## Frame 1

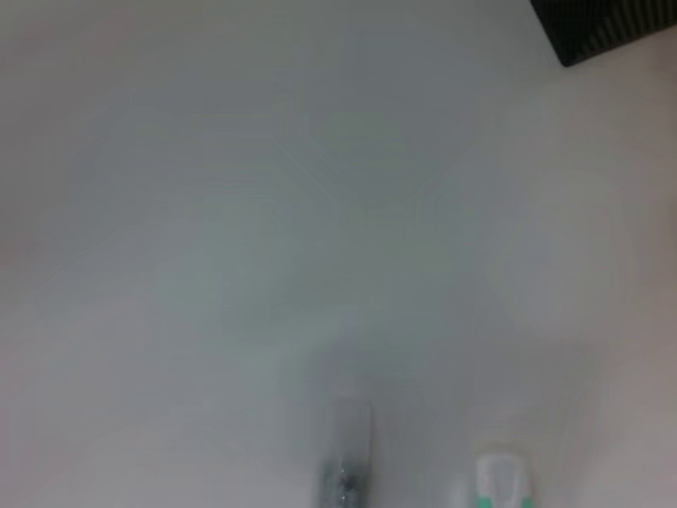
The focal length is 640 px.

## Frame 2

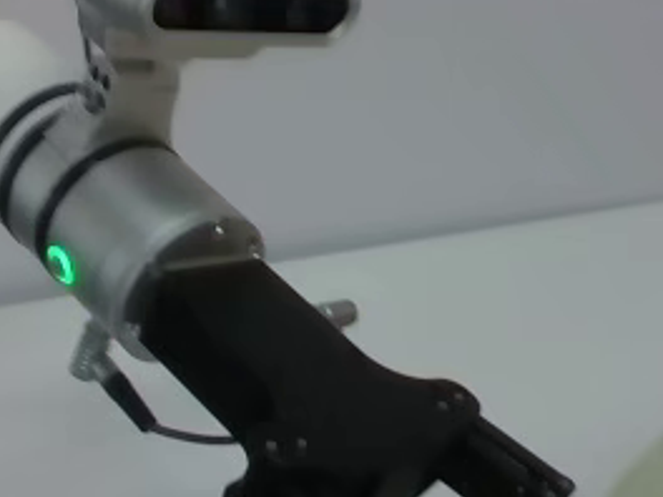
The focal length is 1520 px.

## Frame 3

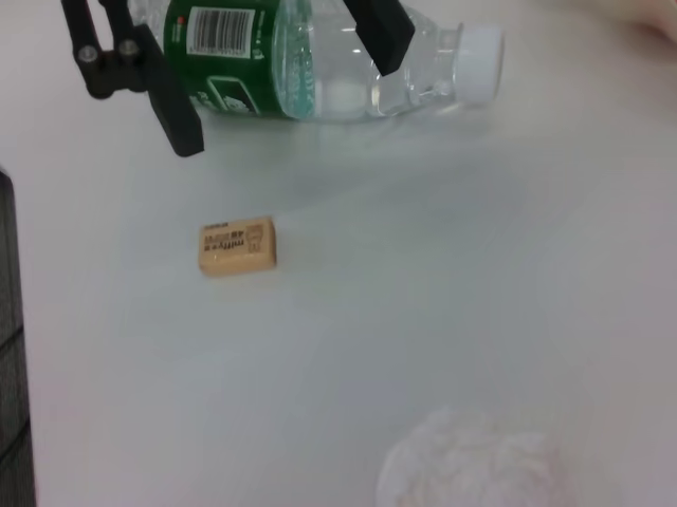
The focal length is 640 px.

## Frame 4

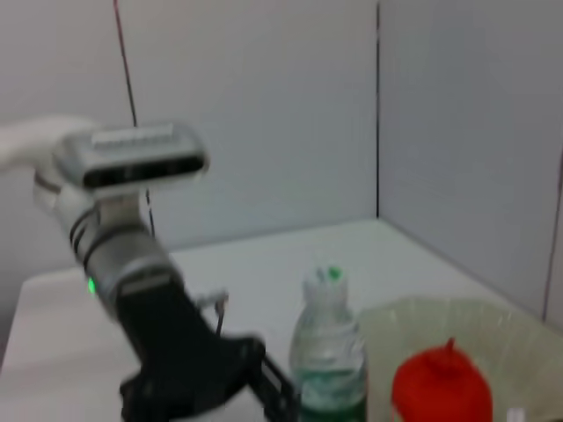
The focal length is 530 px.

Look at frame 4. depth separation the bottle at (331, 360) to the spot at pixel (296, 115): 494 mm.
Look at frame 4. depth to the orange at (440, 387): 443 mm.
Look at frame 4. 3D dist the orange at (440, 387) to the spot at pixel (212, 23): 594 mm.
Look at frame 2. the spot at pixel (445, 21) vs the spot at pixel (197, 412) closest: The spot at pixel (197, 412).
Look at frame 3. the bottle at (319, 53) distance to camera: 287 mm.
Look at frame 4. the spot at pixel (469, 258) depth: 745 mm.
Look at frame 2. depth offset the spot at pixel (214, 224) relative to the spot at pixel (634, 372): -273 mm.
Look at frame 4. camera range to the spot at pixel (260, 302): 702 mm.
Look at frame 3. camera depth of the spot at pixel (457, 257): 270 mm.
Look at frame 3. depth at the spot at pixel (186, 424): 250 mm.
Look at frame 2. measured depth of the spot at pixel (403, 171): 946 mm.
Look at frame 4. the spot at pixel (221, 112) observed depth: 834 mm.
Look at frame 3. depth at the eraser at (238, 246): 276 mm.
